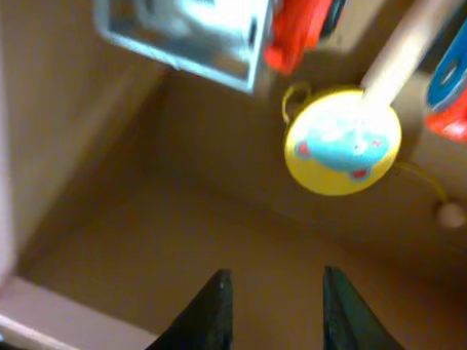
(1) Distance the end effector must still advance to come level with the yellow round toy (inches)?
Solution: 2.3
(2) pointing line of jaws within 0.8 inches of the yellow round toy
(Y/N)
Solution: N
